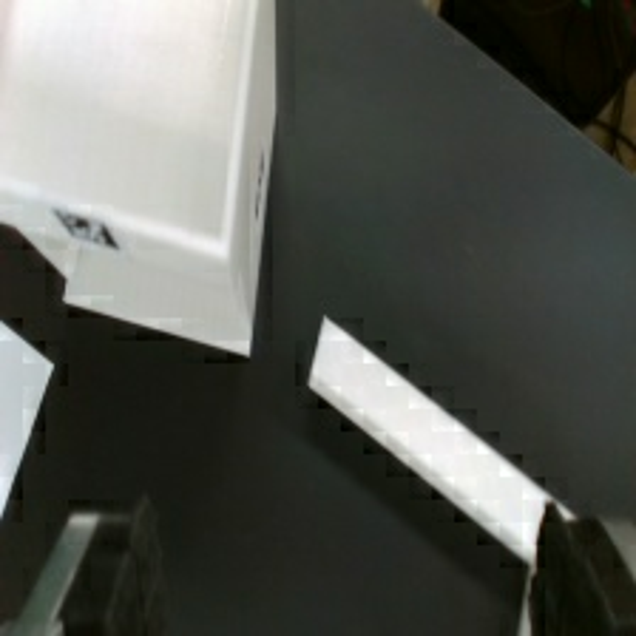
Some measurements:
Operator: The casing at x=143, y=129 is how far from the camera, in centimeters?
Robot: roughly 18.8cm
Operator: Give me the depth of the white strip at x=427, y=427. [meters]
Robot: roughly 0.251m
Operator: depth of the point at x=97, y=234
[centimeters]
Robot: roughly 16.9cm
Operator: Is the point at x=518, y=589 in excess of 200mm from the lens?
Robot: yes
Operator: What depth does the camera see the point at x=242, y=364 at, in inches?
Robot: roughly 10.8in
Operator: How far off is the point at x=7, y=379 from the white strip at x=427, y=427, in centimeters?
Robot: roughly 24.4cm
